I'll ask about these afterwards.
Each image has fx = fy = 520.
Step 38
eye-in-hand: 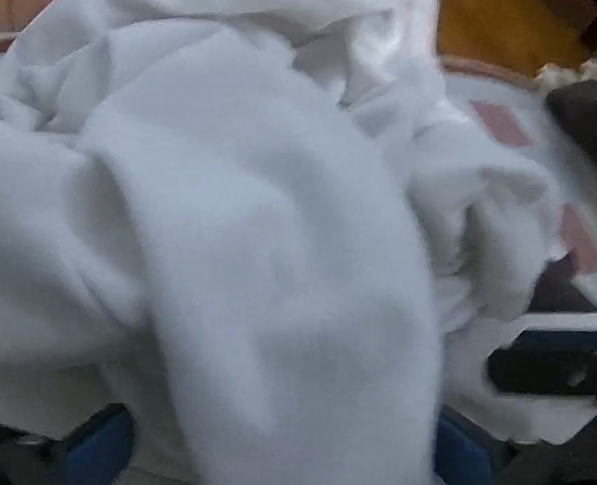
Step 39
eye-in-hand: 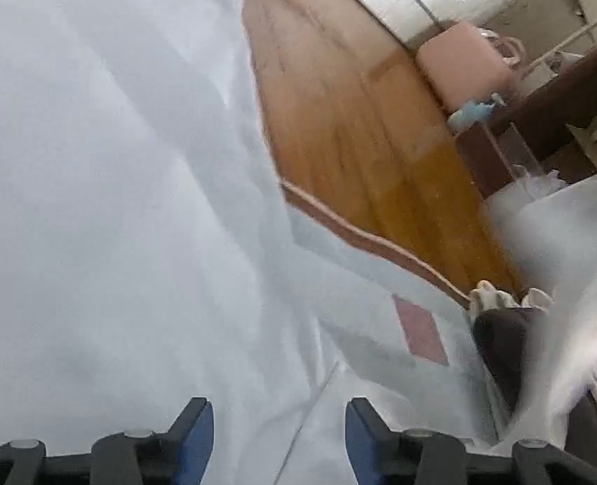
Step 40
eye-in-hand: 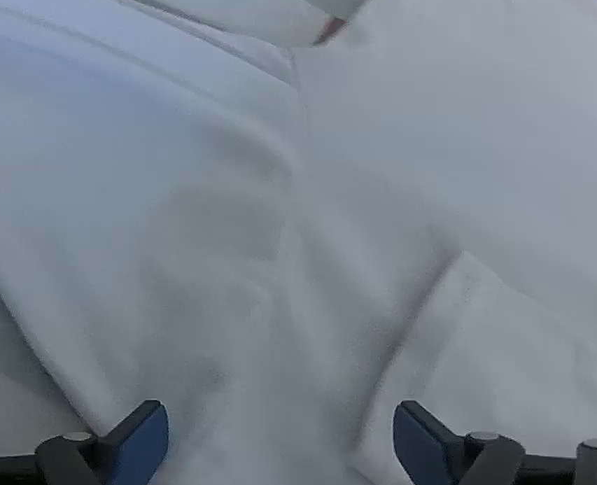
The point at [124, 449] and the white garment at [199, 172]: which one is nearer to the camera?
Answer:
The point at [124, 449]
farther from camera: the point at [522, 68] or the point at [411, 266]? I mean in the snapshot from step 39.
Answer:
The point at [522, 68]
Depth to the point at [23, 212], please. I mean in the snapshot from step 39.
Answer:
Approximately 0.177 meters
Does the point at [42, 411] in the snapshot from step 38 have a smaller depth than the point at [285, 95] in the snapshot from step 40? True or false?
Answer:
True
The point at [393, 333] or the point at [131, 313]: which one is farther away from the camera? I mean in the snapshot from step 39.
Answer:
The point at [393, 333]
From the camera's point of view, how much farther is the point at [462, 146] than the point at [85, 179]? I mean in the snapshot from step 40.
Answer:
Approximately 0.076 meters
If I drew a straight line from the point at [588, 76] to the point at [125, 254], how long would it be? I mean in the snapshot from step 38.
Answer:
Approximately 0.517 meters
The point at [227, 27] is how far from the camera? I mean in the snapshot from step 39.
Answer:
Approximately 0.455 meters
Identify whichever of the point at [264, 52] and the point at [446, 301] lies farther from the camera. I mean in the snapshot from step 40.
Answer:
The point at [264, 52]
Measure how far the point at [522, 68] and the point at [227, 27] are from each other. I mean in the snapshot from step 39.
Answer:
Approximately 1.082 meters
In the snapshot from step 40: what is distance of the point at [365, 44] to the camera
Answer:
Approximately 0.301 meters
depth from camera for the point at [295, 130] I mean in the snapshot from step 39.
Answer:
Approximately 0.459 meters
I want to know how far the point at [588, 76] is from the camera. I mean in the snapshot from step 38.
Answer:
Approximately 0.471 meters
